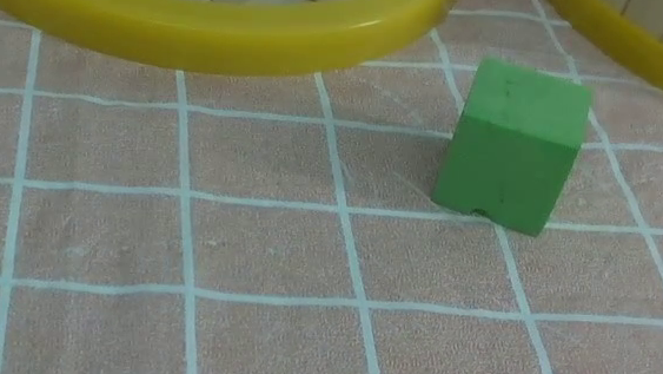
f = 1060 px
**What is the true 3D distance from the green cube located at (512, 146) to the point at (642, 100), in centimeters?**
10.8 cm

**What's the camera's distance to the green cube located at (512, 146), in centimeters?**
32.2 cm

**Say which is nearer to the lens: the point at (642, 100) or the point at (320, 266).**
The point at (320, 266)

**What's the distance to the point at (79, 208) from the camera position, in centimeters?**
29.8 cm

